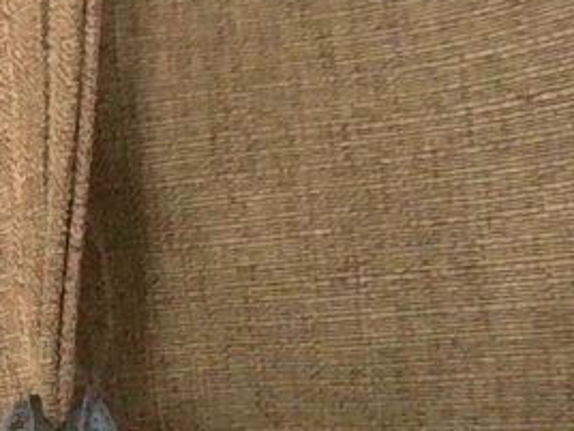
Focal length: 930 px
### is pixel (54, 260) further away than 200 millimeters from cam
No.

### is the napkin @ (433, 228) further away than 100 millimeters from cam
Yes.

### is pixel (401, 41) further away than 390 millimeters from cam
No.

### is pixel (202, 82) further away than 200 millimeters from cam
No.

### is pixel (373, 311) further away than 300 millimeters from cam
No.

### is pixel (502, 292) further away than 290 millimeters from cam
No.

